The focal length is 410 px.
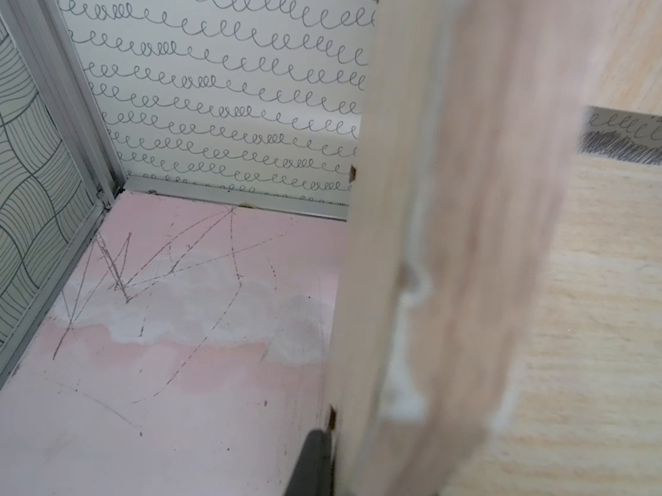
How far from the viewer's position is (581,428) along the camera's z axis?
113mm

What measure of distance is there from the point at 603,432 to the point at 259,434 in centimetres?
28.0

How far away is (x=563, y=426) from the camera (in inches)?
4.47

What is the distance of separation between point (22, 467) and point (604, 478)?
1.253 feet

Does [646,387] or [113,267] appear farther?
[113,267]

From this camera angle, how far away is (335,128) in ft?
1.432

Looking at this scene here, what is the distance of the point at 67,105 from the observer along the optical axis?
43.2cm

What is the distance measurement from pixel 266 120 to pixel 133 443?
0.992 ft

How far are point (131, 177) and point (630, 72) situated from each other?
51.2 cm

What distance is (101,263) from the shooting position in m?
0.430

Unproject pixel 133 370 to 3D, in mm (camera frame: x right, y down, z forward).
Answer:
(-168, 97, 368)

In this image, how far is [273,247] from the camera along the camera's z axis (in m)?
0.451

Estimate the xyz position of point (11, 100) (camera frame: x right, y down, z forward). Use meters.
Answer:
(-0.290, -0.128, 0.387)

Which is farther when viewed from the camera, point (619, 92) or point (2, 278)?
point (2, 278)

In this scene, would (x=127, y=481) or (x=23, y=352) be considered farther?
(x=23, y=352)

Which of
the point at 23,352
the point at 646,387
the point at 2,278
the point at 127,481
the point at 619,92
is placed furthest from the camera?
the point at 2,278

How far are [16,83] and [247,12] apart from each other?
0.731 feet

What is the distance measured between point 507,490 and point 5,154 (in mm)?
468

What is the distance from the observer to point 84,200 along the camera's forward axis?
0.507 m

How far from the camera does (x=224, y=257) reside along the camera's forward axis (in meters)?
0.440

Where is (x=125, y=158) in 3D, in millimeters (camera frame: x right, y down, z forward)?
(-247, -103, 509)

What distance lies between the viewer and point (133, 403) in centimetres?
35.3

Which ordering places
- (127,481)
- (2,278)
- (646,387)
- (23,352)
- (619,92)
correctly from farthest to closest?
(2,278)
(23,352)
(127,481)
(619,92)
(646,387)
